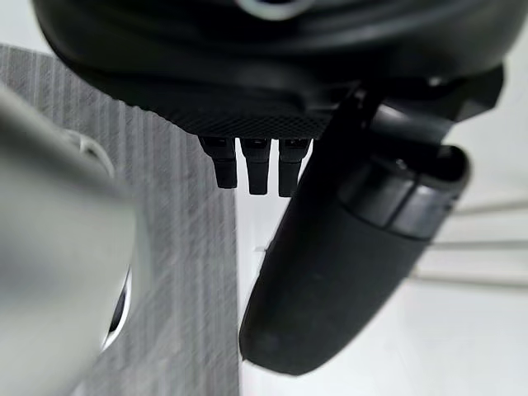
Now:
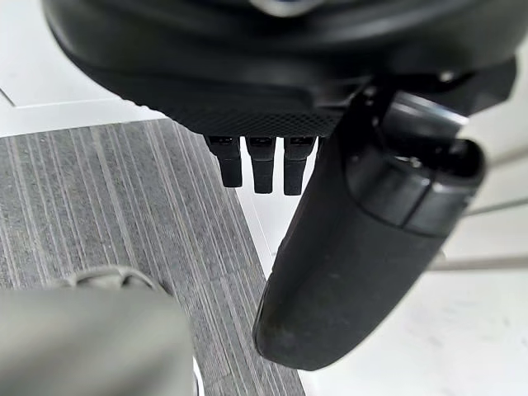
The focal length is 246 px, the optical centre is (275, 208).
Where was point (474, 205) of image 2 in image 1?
[456, 241]
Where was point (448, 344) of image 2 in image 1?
[405, 345]
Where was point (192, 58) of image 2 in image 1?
on the gripper
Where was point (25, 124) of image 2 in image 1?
hidden
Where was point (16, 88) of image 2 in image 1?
hidden
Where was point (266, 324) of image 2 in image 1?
on the gripper
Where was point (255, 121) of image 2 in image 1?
on the gripper
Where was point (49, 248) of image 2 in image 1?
hidden
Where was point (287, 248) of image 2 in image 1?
on the gripper
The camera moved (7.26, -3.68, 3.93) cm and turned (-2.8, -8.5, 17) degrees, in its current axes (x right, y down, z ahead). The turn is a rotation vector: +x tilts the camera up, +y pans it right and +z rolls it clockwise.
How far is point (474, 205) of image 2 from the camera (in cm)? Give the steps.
Same point in image 1: (456, 241)
Lens distortion: small
Without the rotation = (456, 241) rotated by (2.8, 8.5, -17) degrees = (519, 165)
Disparity in x = 519 - 474 = 45 px
Pixels from centre = 519 - 275 = 244 px
Depth = (focal length * move right - pixels from centre * move ahead) / disparity = (246 * 7.26 - 244 * 3.93) / 45 = (1785.96 - 958.92) / 45 = 827.04 / 45 = 18.4 cm
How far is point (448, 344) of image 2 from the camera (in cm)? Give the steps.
Same point in image 1: (405, 345)
Lens distortion: small
Without the rotation = (405, 345) rotated by (2.8, 8.5, -17) degrees = (489, 291)
Disparity in y = 291 - 344 = -53 px
Pixels from centre = 291 - 208 = 83 px
Depth = (focal length * move down - pixels from centre * move ahead) / disparity = (246 * (-3.68) - 83 * 3.93) / (-53) = (-905.28 - 326.19) / (-53) = -1231.47 / (-53) = 23.2 cm
